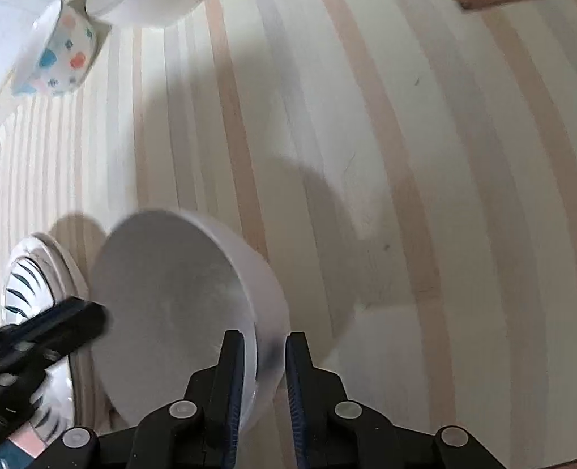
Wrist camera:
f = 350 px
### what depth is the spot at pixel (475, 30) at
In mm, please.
135 millimeters

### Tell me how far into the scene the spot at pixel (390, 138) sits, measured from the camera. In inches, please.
6.1 inches

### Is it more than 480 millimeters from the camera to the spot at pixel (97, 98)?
No

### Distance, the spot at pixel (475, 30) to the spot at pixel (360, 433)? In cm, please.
17.9 centimeters

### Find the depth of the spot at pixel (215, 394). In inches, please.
3.1 inches

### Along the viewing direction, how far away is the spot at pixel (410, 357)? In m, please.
0.147 meters

